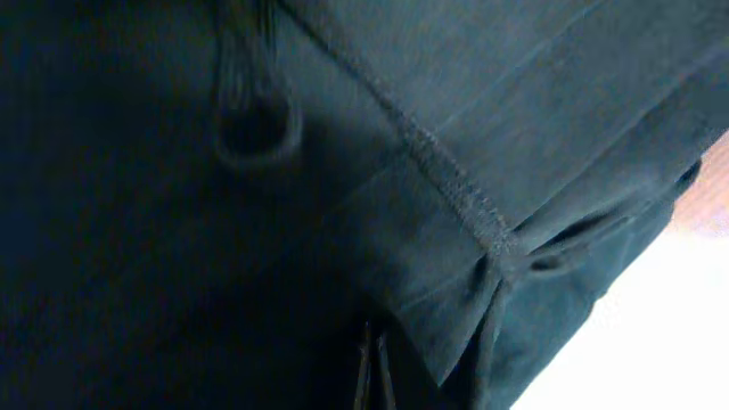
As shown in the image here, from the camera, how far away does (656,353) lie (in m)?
0.214

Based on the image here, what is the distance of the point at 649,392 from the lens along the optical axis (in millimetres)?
213

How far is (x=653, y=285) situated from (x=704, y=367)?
6.0 cm

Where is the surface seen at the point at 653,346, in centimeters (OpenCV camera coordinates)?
(16.7, 8.2, 21.3)

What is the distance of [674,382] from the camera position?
21.5 centimetres

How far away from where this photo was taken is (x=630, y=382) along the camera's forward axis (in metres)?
0.211

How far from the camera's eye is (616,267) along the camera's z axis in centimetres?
20.6

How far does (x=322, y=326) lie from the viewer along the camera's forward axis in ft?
0.448

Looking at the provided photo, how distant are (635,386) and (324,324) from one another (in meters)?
0.196

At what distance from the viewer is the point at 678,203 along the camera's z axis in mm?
216

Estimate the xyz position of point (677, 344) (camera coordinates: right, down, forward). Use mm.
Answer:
(183, 82, 216)

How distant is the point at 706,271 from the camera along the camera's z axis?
221 millimetres

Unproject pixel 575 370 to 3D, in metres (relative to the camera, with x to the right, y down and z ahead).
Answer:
(0.116, 0.092, 0.204)

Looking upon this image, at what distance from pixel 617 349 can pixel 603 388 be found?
0.024 meters

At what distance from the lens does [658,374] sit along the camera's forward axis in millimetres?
214

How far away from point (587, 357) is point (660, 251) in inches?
3.00
